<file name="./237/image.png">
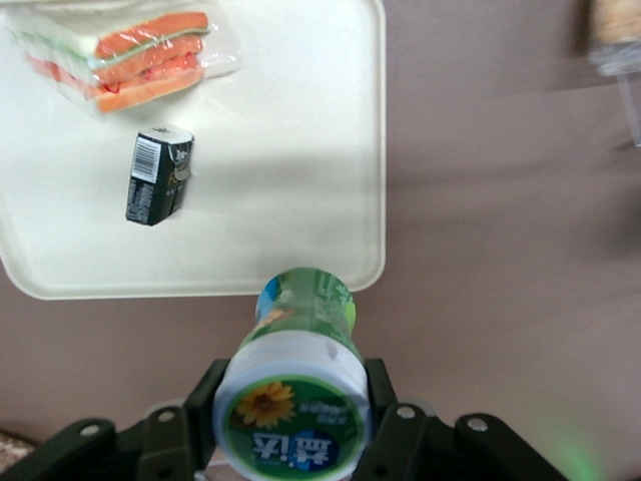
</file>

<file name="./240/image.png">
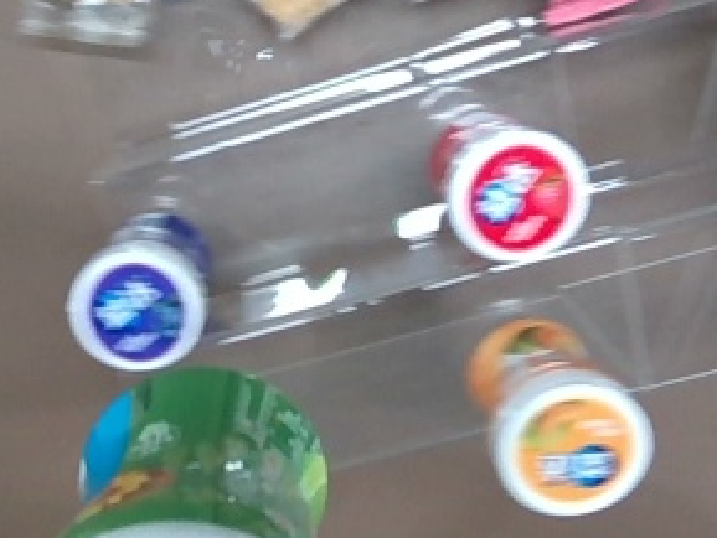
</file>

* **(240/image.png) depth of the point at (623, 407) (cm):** 36.2
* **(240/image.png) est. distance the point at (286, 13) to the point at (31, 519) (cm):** 36.7
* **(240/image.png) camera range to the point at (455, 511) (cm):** 62.7
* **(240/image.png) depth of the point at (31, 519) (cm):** 61.1
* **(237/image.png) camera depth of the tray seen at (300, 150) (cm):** 34.2
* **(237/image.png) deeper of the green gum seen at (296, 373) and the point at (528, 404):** point at (528, 404)
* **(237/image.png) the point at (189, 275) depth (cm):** 39.4
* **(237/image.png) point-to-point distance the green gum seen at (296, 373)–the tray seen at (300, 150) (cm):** 25.5
